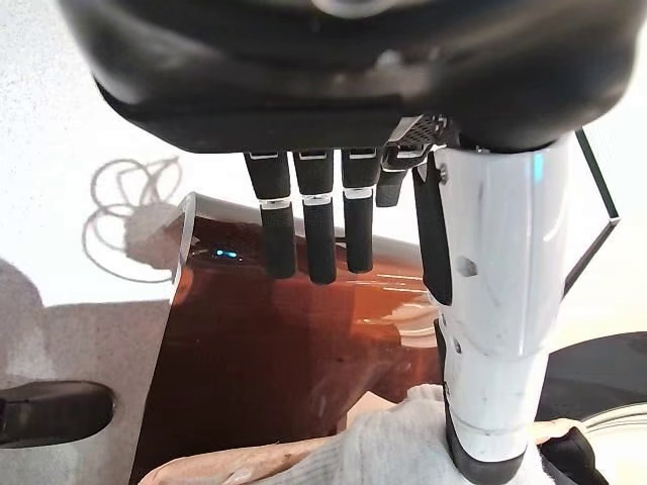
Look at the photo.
**Question:** the point at (x=82, y=132) further from lens than the point at (x=7, y=376)
[1] No
[2] Yes
**Answer:** [2]

**Question:** the point at (x=111, y=322) further from lens than the point at (x=37, y=394)
[1] Yes
[2] No
**Answer:** [1]

**Question:** How far does the camera sit from the point at (x=76, y=347)?
[1] 10 in
[2] 15 in
[3] 7 in
**Answer:** [2]

**Question:** How far does the point at (x=62, y=88) lie from the point of view of this shot?
[1] 6 in
[2] 10 in
[3] 16 in
**Answer:** [3]

**Question:** What is the distance between the camera and the point at (x=110, y=270)?
[1] 16 in
[2] 9 in
**Answer:** [1]

**Question:** What is the Euclidean distance between the point at (x=7, y=376) and the point at (x=111, y=322)?
[1] 8 in
[2] 4 in
**Answer:** [2]

**Question:** How far is the point at (x=110, y=270) away from the point at (x=76, y=347)? Round it.
**Answer:** 4 in

